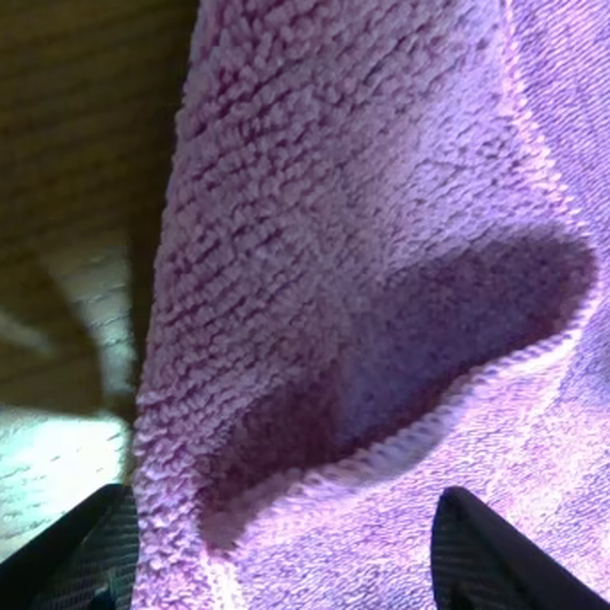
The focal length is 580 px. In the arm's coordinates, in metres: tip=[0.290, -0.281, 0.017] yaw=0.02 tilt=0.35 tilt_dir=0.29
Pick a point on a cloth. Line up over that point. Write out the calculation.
Cloth: pixel (498, 290)
Where the gripper would land: (269, 507)
Offset right in the picture ≈ 0.047 m
Offset up in the picture ≈ 0.031 m
Picture right, in the arm's axes = (cos(yaw), sin(yaw)) = (cos(0.02), sin(0.02)) = (1.000, 0.020)
Picture up, in the arm's axes = (-sin(yaw), cos(yaw)) = (-0.020, 1.000)
Move = offset right × picture right + offset up × picture up = 0.047 × (1.000, 0.020) + 0.031 × (-0.020, 1.000) = (0.046, 0.032) m
New position = tip + move = (0.290, -0.281) + (0.046, 0.032) = (0.336, -0.249) m
Length of the move = √(0.046² + 0.032²) = 0.056 m
Lined up already (within 0.02 m)? 0.056 ≥ 0.02, so no
